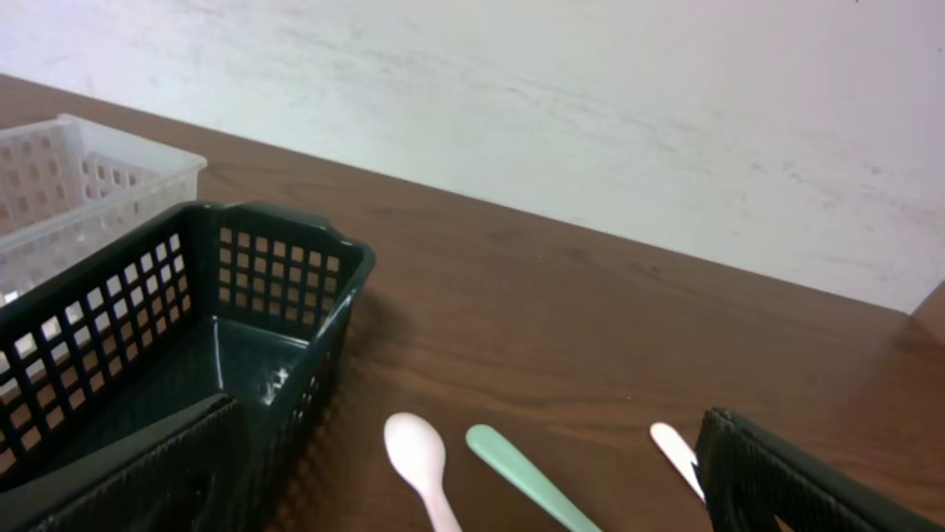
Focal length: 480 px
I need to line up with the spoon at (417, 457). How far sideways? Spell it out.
three centimetres left

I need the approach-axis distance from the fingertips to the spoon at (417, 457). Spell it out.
fourteen centimetres

